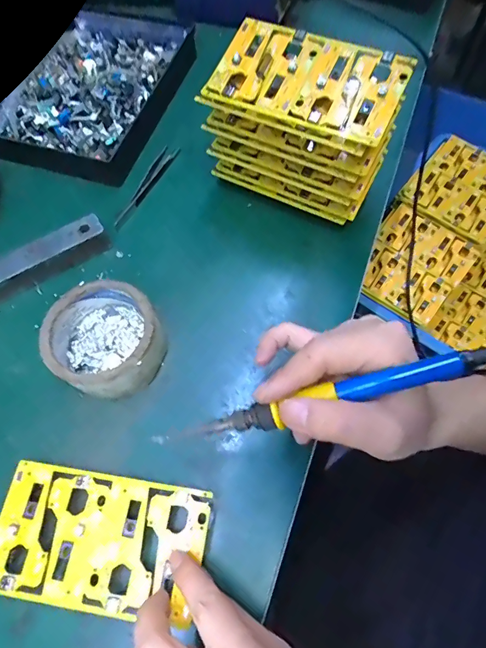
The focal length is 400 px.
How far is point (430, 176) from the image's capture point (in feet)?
2.16

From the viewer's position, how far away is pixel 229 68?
0.32m

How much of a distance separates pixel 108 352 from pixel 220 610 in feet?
0.66

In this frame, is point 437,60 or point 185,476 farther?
point 437,60

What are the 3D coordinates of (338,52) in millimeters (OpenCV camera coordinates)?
(73, -208, 310)

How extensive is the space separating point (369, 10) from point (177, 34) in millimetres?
224

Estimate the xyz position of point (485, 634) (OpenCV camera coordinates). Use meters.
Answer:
(0.161, 0.207, 0.270)

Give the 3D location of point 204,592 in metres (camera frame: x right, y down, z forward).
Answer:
(-0.021, 0.148, 0.223)

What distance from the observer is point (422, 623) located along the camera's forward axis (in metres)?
0.29

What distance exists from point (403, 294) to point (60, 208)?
47.8 cm

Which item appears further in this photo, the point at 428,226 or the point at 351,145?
the point at 428,226

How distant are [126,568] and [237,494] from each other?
8.5 cm

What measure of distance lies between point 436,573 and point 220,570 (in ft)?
0.51

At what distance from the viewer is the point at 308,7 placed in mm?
522

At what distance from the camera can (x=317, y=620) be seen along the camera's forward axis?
30.3 centimetres

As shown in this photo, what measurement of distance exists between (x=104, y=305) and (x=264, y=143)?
191 millimetres

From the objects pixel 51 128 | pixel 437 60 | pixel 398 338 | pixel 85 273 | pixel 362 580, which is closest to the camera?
pixel 398 338

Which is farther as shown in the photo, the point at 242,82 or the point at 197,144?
the point at 197,144

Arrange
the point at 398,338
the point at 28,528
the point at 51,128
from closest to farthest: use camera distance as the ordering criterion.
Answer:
the point at 398,338
the point at 28,528
the point at 51,128

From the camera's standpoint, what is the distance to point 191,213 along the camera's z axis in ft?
1.29

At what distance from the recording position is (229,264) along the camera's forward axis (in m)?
0.36

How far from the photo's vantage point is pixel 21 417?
0.32m

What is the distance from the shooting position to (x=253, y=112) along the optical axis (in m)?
0.31
